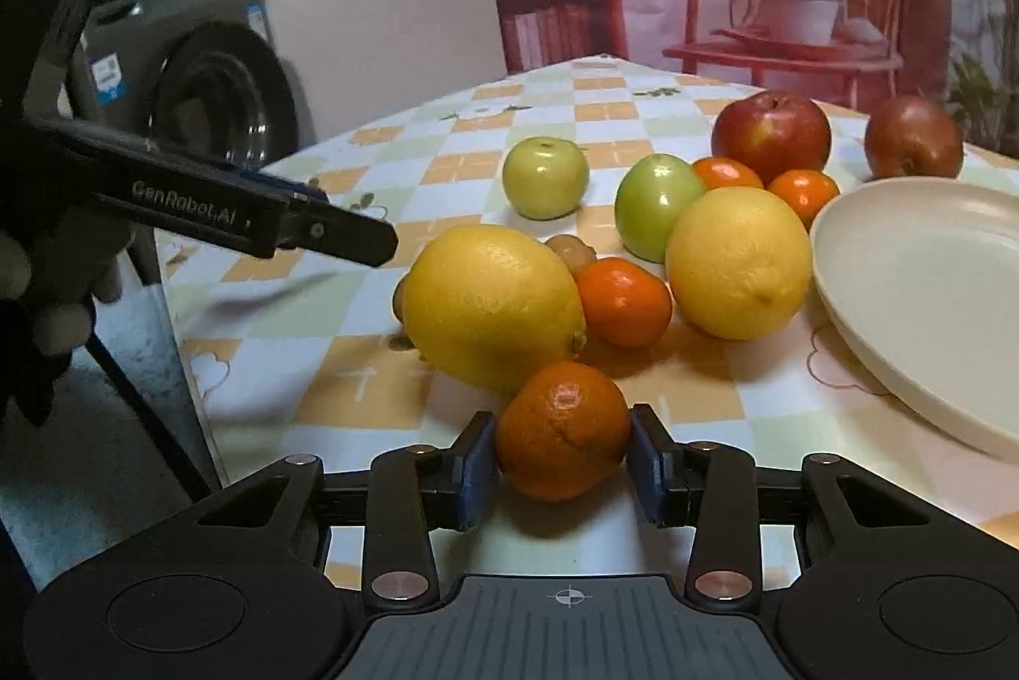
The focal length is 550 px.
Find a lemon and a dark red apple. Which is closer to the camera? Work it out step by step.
Lemon: at (737, 254), depth ≈ 17.5 cm
Dark red apple: at (913, 138), depth ≈ 25.8 cm
Compare the depths: 17.5 < 25.8
Closer to the camera: lemon
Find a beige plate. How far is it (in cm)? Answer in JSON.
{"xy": [999, 317], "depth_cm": 18.5}
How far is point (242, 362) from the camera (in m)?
0.224
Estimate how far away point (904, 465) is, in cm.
14.3
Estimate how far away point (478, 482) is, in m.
0.109
